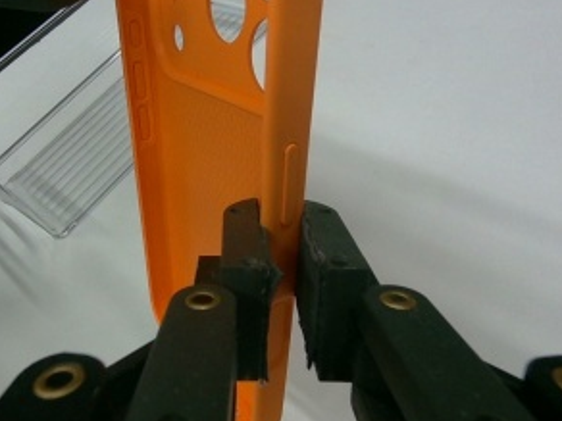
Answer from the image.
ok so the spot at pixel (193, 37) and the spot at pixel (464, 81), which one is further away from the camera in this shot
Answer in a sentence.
When the spot at pixel (193, 37) and the spot at pixel (464, 81) are compared by camera distance, the farther is the spot at pixel (464, 81).
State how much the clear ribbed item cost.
Can't tell from the photo
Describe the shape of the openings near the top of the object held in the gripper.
Rounded holes
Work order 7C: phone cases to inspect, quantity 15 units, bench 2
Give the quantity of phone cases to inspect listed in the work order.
15 units
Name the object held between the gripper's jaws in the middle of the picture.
An orange phone case
